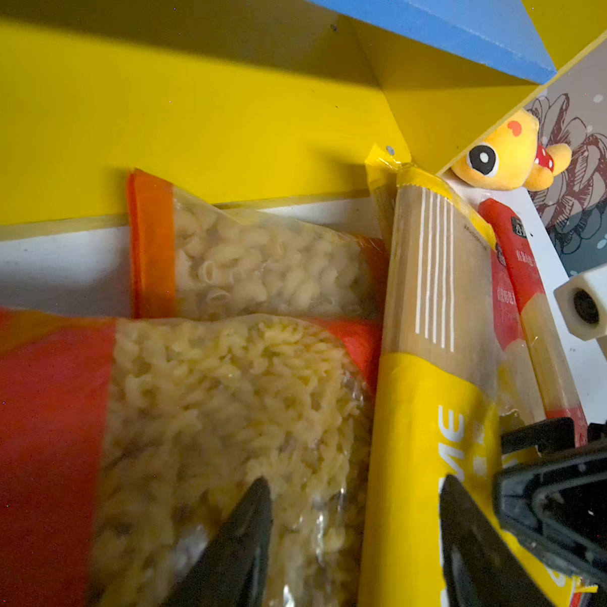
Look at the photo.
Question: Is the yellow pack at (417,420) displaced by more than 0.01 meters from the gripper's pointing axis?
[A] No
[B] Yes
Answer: [B] Yes

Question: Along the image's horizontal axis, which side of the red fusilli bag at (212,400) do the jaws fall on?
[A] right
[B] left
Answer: [A] right

